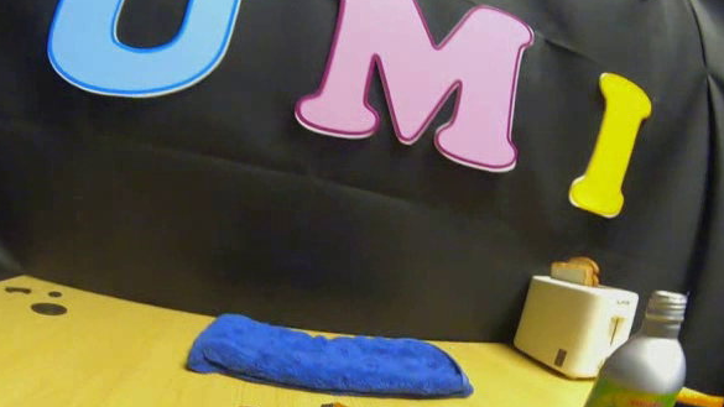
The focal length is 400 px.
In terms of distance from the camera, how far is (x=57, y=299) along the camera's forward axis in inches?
17.39

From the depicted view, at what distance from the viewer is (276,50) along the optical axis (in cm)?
51.6

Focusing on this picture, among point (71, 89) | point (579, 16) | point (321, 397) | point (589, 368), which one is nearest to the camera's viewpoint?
point (321, 397)

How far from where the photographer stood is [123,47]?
0.451 metres

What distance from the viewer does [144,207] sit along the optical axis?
1.634ft

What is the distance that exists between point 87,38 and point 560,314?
2.826 ft

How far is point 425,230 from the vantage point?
583mm

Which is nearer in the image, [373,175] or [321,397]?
[321,397]

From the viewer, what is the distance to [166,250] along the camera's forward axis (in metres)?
0.514

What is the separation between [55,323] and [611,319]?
0.774 meters

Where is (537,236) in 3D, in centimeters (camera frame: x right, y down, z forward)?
(30.0, 5.8, 62.4)

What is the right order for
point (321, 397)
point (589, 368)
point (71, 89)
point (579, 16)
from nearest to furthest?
point (321, 397), point (71, 89), point (589, 368), point (579, 16)

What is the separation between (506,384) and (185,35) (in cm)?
69.7

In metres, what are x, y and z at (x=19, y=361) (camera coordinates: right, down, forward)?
(-0.314, 0.167, 0.237)

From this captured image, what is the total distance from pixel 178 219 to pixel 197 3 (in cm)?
37.0

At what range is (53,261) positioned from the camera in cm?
48.0

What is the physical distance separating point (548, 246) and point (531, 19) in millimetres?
462

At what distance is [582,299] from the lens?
1.699 feet

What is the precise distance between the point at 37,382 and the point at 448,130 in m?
0.606

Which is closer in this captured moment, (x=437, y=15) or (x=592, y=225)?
(x=437, y=15)

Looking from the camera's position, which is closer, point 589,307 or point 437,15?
point 589,307

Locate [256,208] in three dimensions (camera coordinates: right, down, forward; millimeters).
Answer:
(-144, 7, 531)

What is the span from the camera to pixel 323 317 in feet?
1.862
